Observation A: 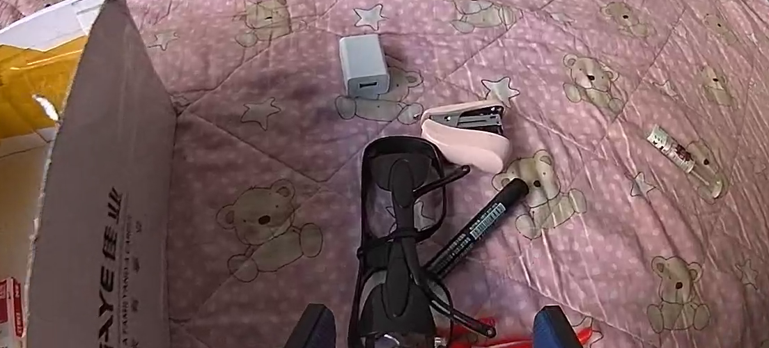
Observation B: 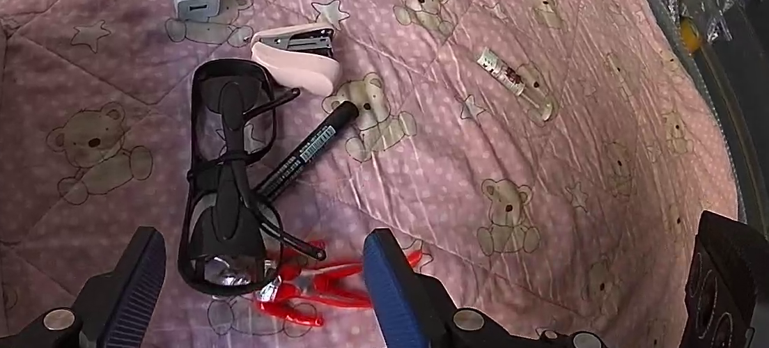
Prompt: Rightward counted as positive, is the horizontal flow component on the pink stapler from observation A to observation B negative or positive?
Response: Negative.

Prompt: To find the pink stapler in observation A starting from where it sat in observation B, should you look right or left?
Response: Right.

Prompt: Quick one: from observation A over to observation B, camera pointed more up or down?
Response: Down.

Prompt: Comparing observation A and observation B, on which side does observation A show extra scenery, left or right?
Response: Left.

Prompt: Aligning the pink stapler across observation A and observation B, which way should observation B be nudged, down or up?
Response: Down.

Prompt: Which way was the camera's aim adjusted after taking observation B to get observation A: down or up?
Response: Up.

